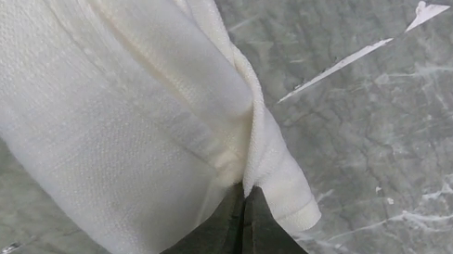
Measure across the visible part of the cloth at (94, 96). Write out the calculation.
Physical size ≈ 9.0 cm
Opposite edges: (5, 140), (227, 32)
Size in the image = √((227 - 5)² + (140 - 32)²) = 247 px
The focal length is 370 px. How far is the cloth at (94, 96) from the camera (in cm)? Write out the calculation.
Depth = focal length · physical size / size in the image = 370 · 9.0 / 247 = 13.5 cm
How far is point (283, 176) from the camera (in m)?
0.158
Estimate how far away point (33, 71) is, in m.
0.123
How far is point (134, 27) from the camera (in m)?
0.128
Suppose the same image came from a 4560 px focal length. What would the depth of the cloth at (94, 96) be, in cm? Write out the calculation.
Depth = focal length · physical size / size in the image = 4560 · 9.0 / 247 = 166.2 cm
